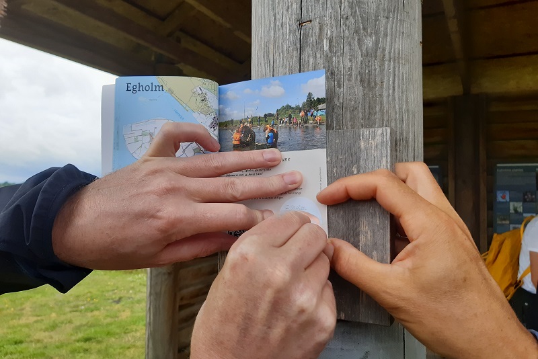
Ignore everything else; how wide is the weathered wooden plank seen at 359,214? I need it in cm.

4.6 cm.

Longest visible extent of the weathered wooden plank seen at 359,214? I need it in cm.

14.3 cm.

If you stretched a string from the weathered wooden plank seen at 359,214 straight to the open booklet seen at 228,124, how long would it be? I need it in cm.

13.0 cm.

